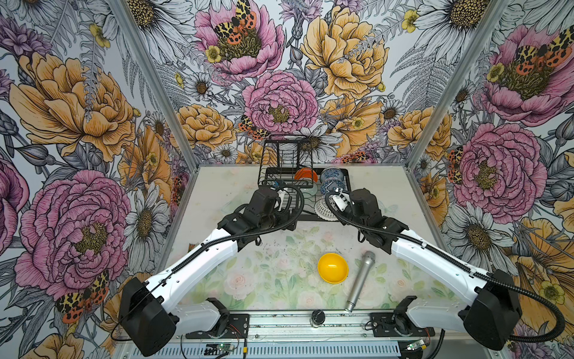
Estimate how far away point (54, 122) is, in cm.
54.0
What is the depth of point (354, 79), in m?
0.93
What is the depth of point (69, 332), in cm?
57.4
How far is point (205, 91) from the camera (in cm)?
96.1
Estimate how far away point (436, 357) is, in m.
0.70
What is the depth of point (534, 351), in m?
0.64
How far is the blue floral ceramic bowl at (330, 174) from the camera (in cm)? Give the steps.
Endpoints: (319, 176), (342, 173)
Actual size ≈ 11.4 cm
Apparent size = √((342 − 319)² + (176 − 173)²) = 23 px
Focal length ≈ 230 px
Depth = focal length × actual size ÷ apparent size = 230 × 11.4 ÷ 23 = 114.0 cm
